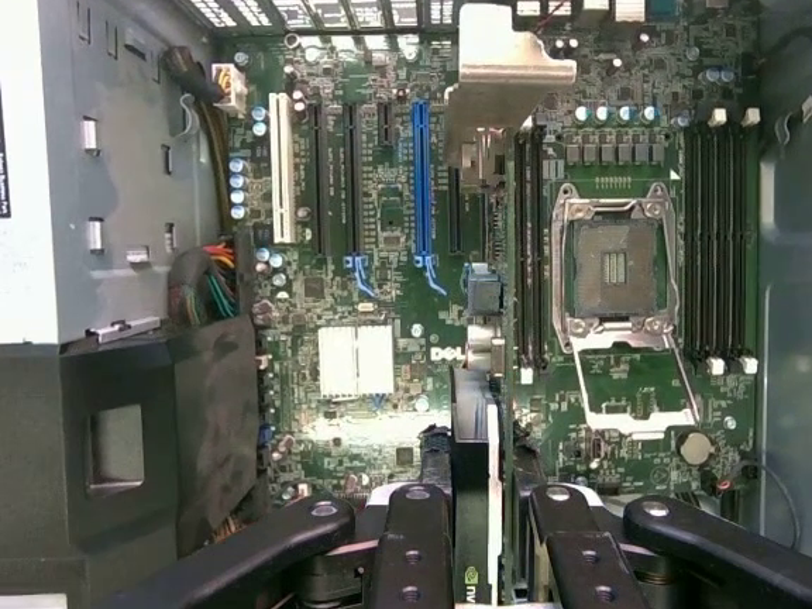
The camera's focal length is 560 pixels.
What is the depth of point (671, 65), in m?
0.334
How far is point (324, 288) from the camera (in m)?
0.336
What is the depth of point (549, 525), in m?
0.096
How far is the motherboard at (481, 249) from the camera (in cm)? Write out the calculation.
Actual span ≈ 30.3 cm
Edges: (256, 256), (755, 242)
Span in the image = √((755 - 256)² + (256 - 242)²) = 499 px
Distance = focal length · actual span / span in the image = 560 · 30.3 / 499 = 34.0 cm
